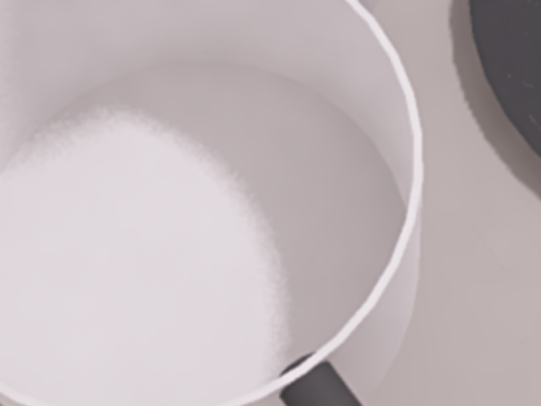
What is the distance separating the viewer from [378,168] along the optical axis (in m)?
0.768

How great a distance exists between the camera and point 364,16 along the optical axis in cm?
67.2

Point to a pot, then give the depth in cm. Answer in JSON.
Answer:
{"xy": [176, 222], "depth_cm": 76.8}

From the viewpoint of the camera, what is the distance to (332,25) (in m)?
0.709

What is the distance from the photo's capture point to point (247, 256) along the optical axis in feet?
2.491

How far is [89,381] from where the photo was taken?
0.746m

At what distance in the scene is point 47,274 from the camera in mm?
765
